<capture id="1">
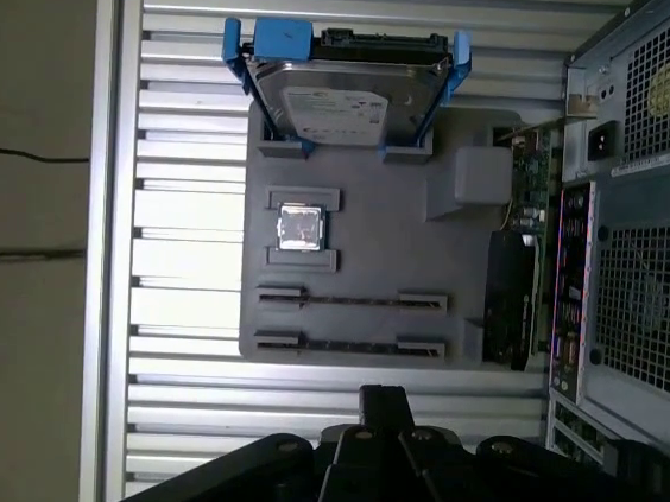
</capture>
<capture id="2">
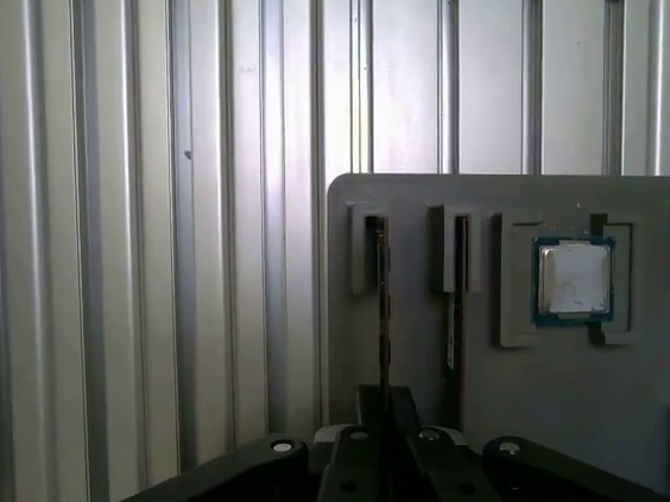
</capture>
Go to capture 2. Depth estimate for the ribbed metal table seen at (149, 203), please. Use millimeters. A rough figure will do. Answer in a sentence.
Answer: Seen from the camera, the ribbed metal table seen at (149, 203) lies at a depth of 206 millimeters.
